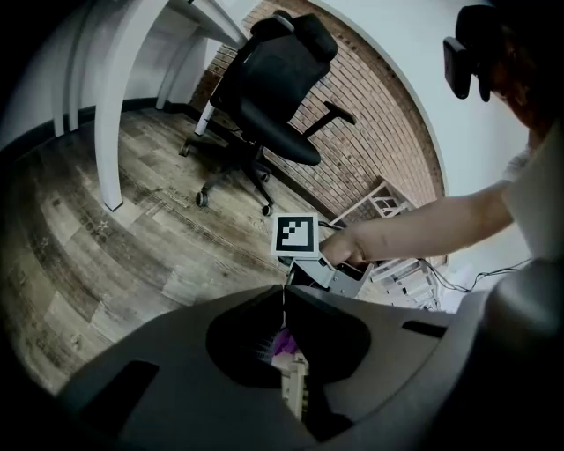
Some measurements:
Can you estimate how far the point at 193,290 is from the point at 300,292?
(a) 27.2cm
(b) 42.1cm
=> (b)
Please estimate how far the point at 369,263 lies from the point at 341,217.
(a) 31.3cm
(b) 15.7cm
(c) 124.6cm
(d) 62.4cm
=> (c)
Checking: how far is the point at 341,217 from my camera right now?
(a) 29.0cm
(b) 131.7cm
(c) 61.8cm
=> (b)
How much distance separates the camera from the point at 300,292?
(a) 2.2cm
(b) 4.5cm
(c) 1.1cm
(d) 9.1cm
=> (d)
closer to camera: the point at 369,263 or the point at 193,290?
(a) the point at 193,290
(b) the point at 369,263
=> (b)
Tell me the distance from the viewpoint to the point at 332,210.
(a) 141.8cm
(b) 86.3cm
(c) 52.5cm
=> (a)
